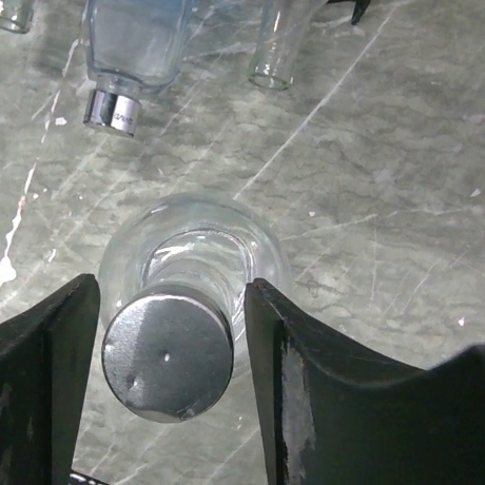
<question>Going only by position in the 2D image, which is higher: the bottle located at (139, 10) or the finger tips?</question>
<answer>the bottle located at (139, 10)</answer>
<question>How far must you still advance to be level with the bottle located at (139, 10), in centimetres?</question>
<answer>19.7 cm</answer>
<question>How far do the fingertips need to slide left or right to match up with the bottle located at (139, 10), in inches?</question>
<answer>1.0 in to the left</answer>
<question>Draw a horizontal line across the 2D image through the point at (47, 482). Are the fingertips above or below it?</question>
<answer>above</answer>
